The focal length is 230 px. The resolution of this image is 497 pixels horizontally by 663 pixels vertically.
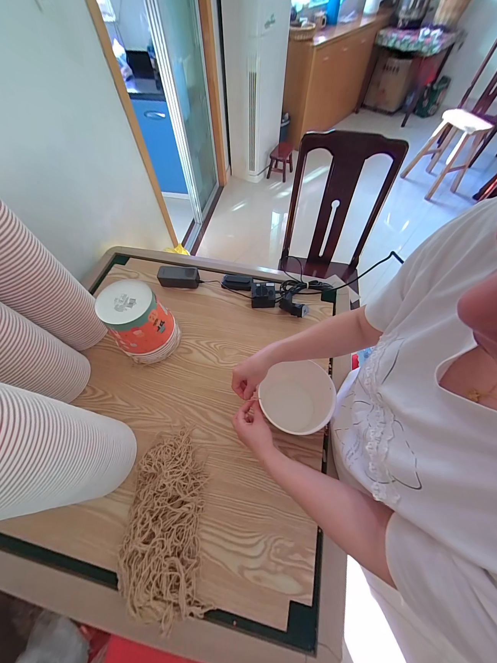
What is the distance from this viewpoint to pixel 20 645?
68.6 cm

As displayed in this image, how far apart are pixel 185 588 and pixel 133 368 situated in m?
0.48

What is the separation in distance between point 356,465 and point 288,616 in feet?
1.17

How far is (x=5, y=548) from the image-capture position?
1.579ft

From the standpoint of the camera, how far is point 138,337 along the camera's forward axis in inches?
22.31

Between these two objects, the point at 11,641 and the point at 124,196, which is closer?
the point at 11,641

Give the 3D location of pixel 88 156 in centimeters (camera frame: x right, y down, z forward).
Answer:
(-84.4, -92.3, 123.1)

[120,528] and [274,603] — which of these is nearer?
[274,603]

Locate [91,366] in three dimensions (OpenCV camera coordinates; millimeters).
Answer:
(-454, 100, 676)

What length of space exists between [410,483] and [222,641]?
1.647 ft

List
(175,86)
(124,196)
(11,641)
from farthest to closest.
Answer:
(175,86) > (124,196) > (11,641)

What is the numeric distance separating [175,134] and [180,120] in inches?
4.66

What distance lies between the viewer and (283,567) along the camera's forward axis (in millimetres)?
464

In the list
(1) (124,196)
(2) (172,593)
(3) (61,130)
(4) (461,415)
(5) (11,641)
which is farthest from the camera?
(1) (124,196)

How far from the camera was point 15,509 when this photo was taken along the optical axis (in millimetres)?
333

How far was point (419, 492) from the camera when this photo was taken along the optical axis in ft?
0.76

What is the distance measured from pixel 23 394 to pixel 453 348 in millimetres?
561

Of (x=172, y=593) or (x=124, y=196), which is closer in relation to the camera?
(x=172, y=593)

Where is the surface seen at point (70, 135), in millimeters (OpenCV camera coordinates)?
(-865, -951, 1137)

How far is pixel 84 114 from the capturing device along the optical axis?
3.484ft

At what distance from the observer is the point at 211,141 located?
214.1 cm

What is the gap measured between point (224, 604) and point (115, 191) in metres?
1.79

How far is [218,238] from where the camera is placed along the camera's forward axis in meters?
2.09
